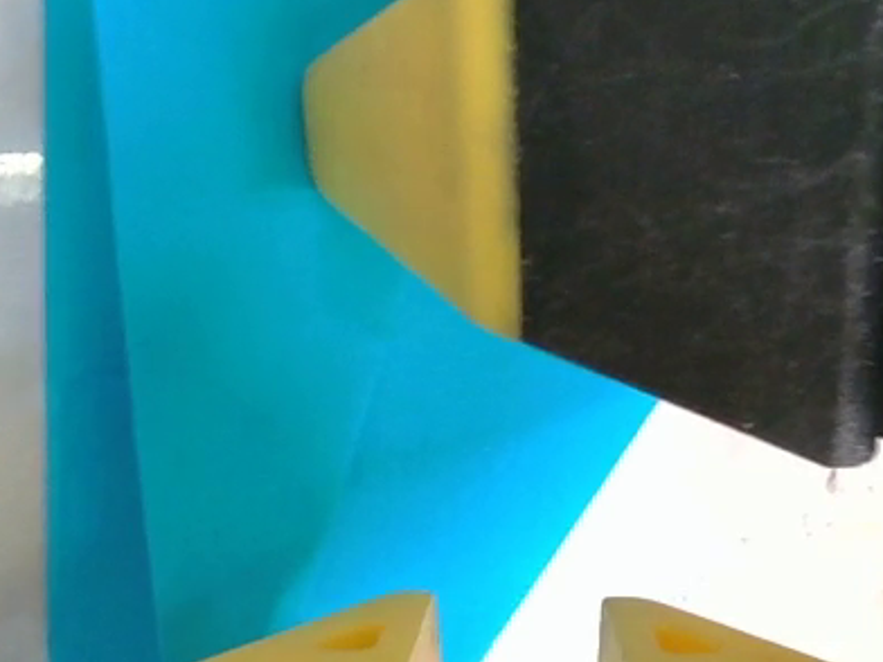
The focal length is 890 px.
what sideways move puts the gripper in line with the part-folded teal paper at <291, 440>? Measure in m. 0.029 left
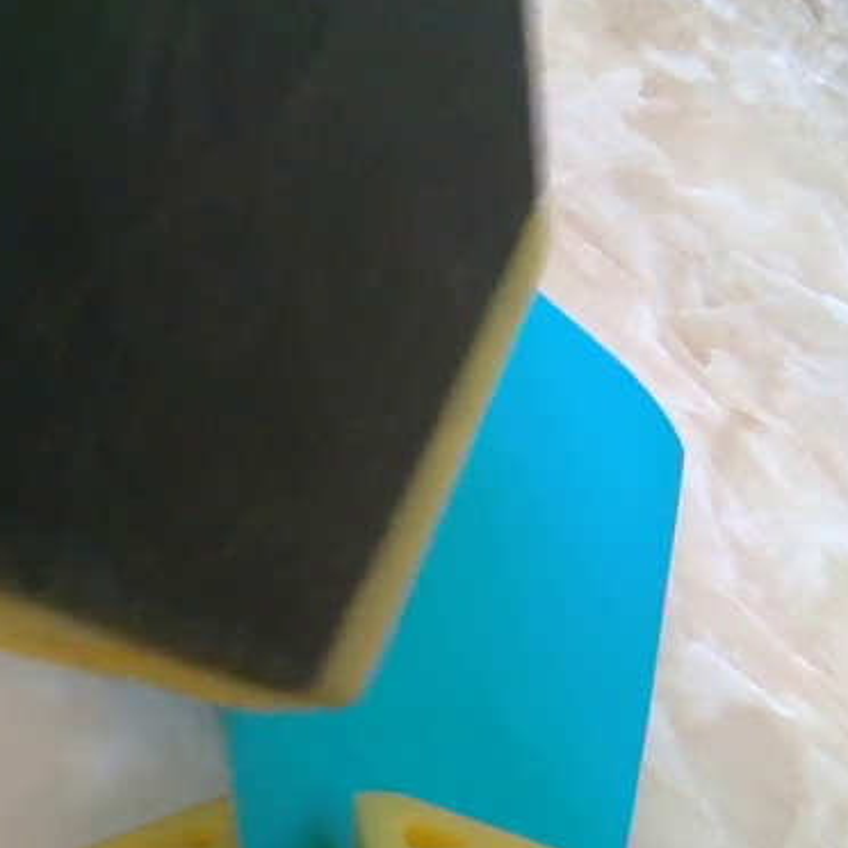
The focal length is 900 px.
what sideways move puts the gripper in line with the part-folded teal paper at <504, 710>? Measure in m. 0.028 right
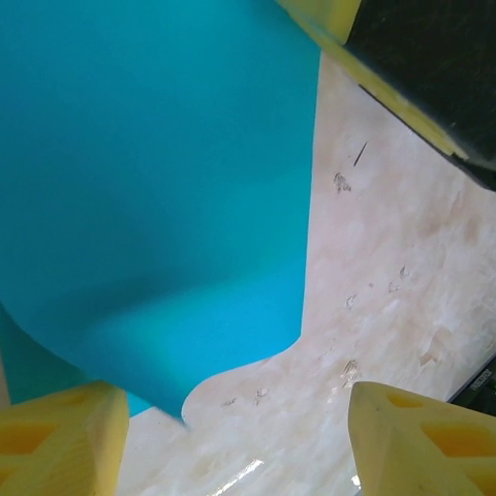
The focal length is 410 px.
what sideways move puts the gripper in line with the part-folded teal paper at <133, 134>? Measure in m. 0.023 left
